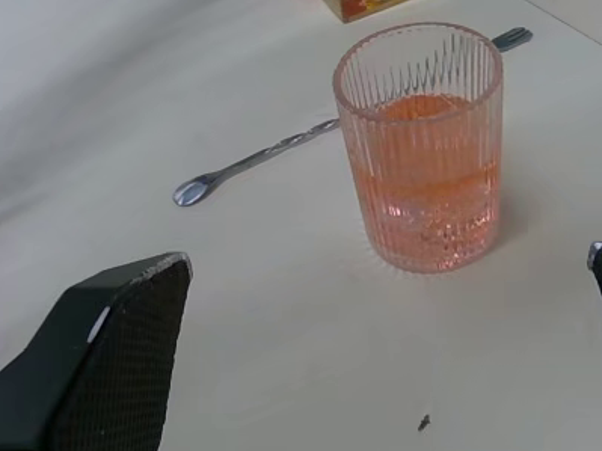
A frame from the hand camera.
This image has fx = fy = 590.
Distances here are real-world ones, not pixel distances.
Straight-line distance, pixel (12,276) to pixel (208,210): 117 millimetres.
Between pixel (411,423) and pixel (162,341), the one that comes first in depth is pixel (162,341).
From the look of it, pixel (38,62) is 502 millimetres from the camera.
